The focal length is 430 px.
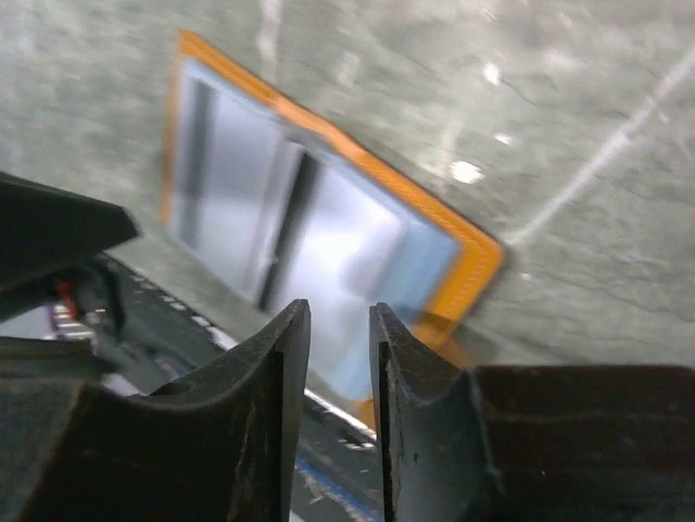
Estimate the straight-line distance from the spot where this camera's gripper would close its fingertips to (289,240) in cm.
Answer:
4.8

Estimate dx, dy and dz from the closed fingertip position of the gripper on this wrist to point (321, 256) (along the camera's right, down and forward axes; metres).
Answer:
(-0.011, -0.018, 0.025)

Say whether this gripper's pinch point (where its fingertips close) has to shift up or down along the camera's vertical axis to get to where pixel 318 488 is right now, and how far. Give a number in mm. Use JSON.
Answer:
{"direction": "down", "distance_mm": 118}

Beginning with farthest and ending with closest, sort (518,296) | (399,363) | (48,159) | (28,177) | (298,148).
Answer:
(28,177) > (48,159) > (298,148) > (518,296) > (399,363)

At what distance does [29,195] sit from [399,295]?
14.1 cm

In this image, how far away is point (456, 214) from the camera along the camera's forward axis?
14.1 centimetres

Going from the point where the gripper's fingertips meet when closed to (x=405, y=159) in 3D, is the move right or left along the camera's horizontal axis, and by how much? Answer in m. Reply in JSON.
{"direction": "right", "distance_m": 0.020}

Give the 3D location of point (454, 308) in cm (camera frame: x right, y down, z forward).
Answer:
(3.5, 1.8, 14.9)

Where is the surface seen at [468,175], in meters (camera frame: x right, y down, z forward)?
(0.035, -0.026, 0.134)

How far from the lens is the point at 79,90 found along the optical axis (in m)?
0.241

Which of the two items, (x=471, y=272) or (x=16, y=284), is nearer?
(x=471, y=272)

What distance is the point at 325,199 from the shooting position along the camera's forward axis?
0.537 ft

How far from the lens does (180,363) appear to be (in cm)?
29.5

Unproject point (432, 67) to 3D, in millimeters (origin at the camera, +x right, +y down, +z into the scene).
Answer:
(23, -57, 127)

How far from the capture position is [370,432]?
8.25 inches

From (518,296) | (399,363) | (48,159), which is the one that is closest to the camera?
(399,363)

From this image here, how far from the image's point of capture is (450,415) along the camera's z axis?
0.133 ft

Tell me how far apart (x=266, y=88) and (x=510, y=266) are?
0.366 feet

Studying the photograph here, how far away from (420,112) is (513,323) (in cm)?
7.6

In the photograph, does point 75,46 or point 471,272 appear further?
point 75,46

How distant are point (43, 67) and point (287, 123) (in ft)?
0.638

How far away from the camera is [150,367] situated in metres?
0.319

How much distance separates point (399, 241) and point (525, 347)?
5.6cm

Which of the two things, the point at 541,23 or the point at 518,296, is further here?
the point at 518,296

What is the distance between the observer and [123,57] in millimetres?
208

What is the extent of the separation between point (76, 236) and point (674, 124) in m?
0.201

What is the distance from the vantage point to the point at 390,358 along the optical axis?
9.3 cm
